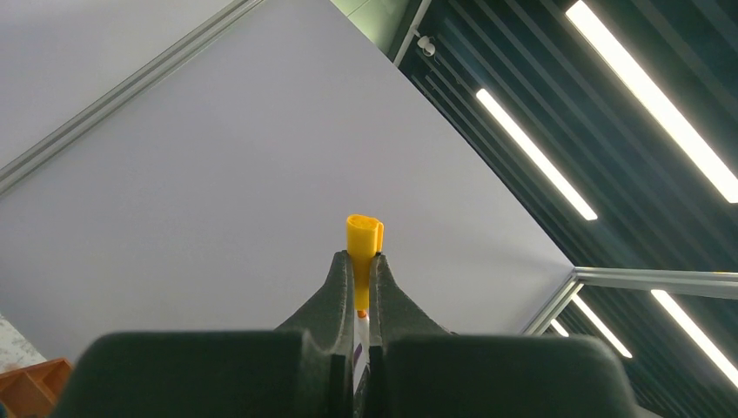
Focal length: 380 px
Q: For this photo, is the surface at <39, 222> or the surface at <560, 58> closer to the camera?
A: Should be the surface at <39, 222>.
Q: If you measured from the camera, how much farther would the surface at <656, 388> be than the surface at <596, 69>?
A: It's 1.06 m farther away.
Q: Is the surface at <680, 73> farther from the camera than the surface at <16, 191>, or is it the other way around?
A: That's the surface at <680, 73>.
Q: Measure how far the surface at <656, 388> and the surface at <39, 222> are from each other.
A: About 4.30 m apart.
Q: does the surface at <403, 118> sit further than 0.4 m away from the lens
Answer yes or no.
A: Yes.
